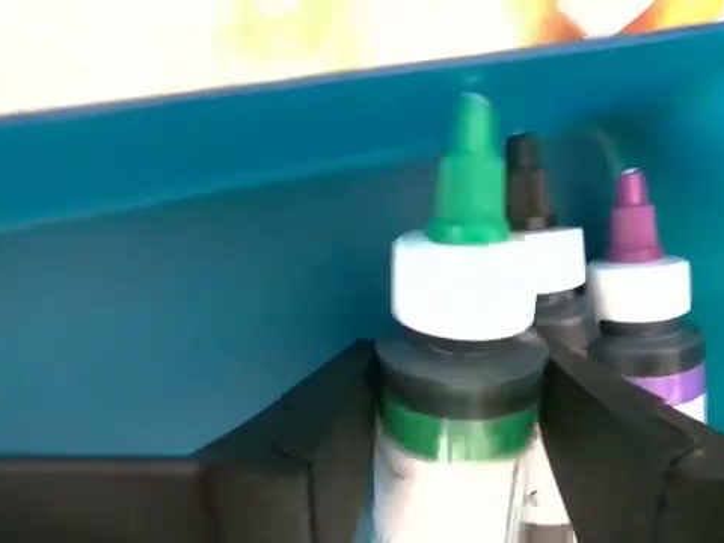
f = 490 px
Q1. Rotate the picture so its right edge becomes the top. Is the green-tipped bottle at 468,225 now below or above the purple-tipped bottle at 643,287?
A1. below

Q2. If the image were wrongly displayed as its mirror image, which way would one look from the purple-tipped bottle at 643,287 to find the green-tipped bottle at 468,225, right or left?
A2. right

